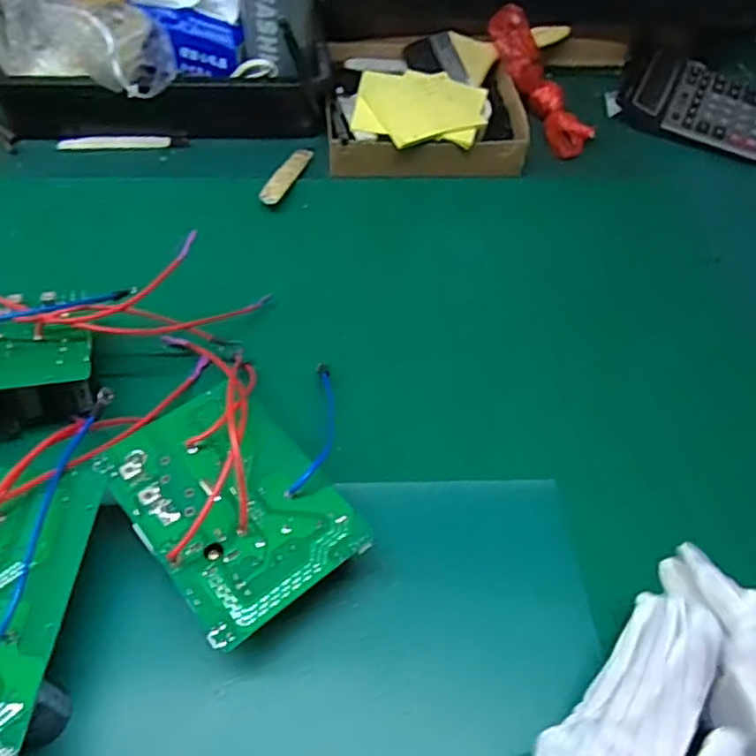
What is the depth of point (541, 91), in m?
0.759
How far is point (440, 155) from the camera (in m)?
0.740
